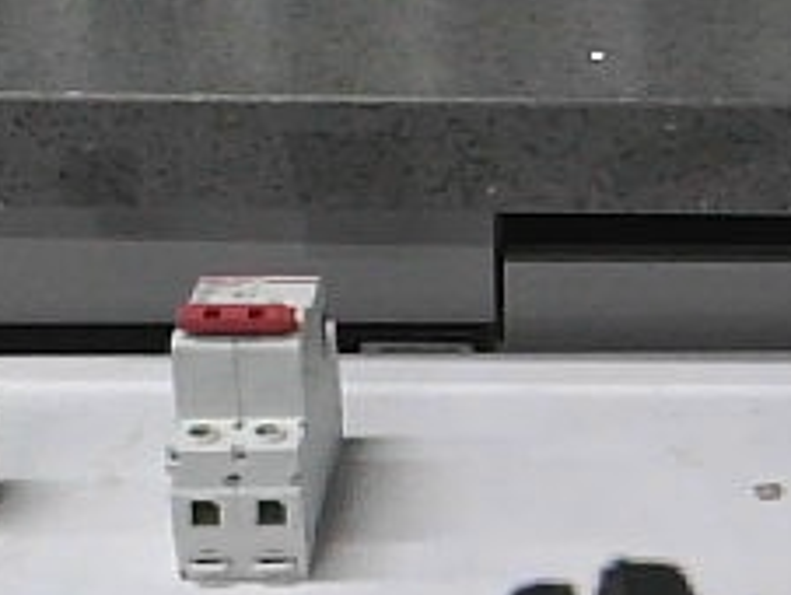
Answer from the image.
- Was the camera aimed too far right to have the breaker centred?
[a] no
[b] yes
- [b]
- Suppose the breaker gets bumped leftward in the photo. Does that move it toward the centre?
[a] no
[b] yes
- [a]
